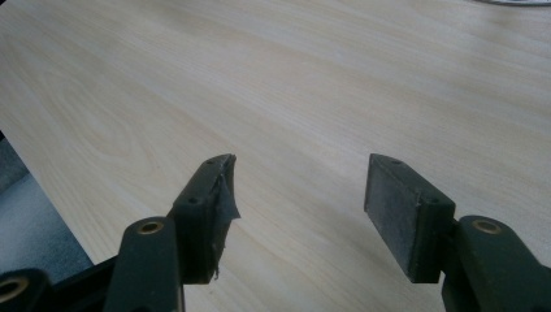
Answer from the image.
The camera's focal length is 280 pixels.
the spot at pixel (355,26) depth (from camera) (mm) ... 197
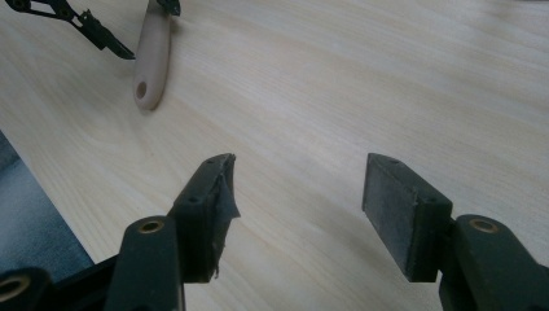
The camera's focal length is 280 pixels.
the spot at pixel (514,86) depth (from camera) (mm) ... 146
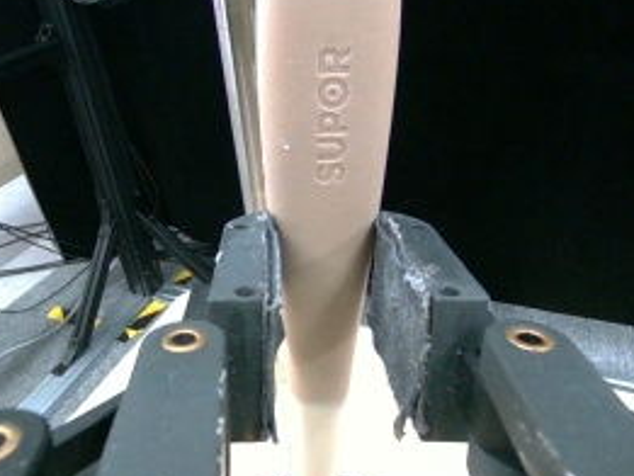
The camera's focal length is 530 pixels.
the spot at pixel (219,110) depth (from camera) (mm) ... 1330
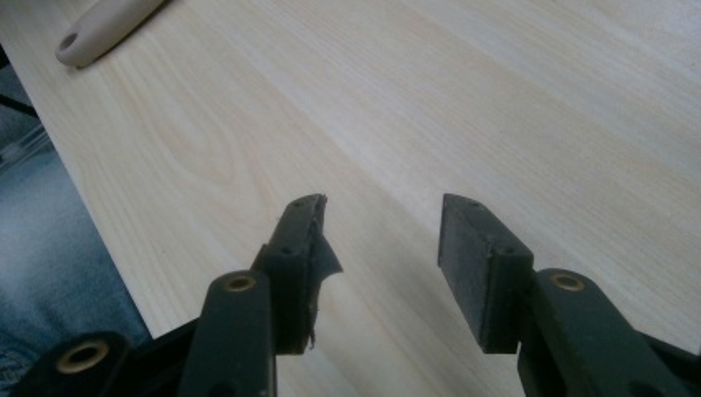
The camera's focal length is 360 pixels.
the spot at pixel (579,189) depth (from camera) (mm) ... 141
